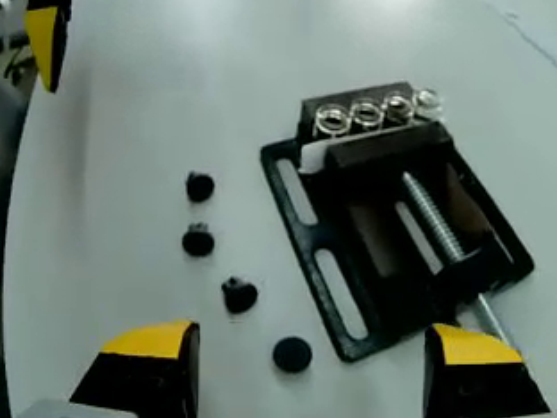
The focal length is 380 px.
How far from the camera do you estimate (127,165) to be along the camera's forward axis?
0.840 feet

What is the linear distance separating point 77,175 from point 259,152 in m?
0.14

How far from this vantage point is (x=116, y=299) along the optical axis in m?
0.20

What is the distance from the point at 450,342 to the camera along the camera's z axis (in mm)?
94

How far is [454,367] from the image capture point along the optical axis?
0.08 metres

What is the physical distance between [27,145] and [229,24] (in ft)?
0.77

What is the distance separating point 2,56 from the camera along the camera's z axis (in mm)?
1132

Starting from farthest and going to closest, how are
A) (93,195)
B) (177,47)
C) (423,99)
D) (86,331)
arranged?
(177,47) → (93,195) → (423,99) → (86,331)

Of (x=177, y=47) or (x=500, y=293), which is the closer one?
(x=500, y=293)

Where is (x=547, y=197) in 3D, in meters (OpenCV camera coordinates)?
(0.206, -0.001, 0.241)

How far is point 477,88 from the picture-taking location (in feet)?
1.02

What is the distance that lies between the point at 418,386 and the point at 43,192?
272 mm

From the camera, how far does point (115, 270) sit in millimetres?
212

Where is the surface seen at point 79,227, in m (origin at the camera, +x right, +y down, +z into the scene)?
(-0.131, 0.016, 0.227)

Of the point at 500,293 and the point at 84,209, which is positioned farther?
the point at 84,209

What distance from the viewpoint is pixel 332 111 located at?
0.21 metres

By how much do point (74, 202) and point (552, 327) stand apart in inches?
12.81

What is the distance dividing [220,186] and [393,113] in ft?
0.39

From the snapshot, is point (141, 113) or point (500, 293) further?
point (141, 113)

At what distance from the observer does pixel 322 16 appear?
373mm

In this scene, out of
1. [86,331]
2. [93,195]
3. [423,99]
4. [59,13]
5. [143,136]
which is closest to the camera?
[59,13]

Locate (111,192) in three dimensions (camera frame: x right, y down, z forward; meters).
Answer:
(-0.114, -0.008, 0.243)

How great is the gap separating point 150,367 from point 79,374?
0.13m
